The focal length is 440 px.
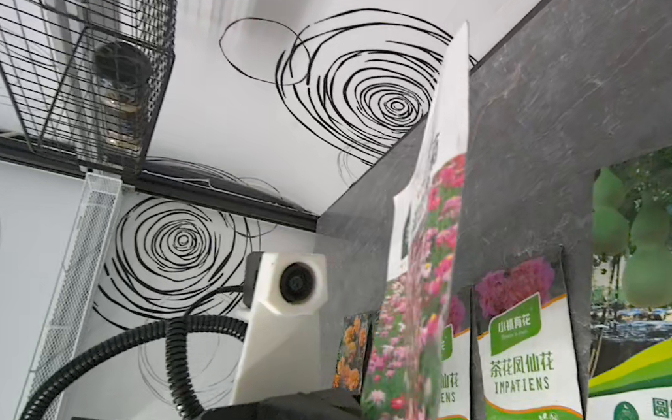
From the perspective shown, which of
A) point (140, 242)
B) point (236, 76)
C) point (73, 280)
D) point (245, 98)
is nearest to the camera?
point (236, 76)

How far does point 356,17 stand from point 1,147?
0.678m

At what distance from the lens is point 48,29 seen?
1.831 ft

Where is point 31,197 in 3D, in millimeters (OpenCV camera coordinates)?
(-508, -17, 878)

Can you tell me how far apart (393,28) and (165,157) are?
57.2 cm

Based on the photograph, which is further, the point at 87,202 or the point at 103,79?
the point at 87,202

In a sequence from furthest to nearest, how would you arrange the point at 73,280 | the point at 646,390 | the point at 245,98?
the point at 73,280
the point at 245,98
the point at 646,390

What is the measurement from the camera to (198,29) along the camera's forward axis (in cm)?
60.5

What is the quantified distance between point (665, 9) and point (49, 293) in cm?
93.0

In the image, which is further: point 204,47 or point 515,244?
point 204,47

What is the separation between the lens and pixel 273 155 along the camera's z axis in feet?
2.826

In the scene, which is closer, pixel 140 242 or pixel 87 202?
pixel 87 202

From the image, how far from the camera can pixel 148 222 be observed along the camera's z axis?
938mm

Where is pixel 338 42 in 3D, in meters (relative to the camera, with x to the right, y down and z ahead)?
(0.010, -0.198, 0.574)

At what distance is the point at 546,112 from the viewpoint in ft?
1.195

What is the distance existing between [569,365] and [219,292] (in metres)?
0.765

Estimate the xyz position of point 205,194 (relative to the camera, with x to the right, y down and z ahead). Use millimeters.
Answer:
(-253, -28, 972)

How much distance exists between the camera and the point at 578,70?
0.339 meters

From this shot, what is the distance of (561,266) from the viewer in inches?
12.00

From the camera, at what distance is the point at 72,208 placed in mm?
891

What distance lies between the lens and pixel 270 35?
591 millimetres

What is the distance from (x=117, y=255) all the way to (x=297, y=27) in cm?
56.2

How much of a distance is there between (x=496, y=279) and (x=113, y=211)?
67.7 centimetres
